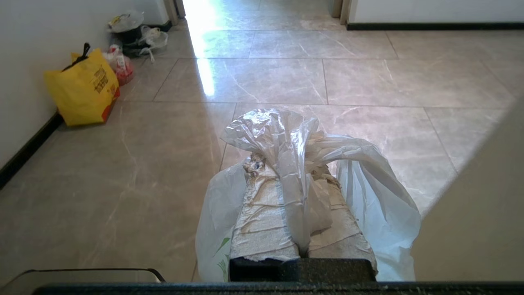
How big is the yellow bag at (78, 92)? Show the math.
Actual size ≈ 28.5 cm
Edges: (57, 107), (113, 71)
Apparent size = √((113 − 57)² + (107 − 71)²) = 67 px
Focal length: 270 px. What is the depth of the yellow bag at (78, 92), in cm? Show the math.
Distance = focal length × actual size ÷ apparent size = 270 × 28.5 ÷ 67 = 114.9 cm
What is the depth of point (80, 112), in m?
1.104
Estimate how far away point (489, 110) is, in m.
1.146
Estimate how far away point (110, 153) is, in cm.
105.3
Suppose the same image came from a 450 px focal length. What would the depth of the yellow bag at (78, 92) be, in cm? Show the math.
Distance = focal length × actual size ÷ apparent size = 450 × 28.5 ÷ 67 = 191.4 cm
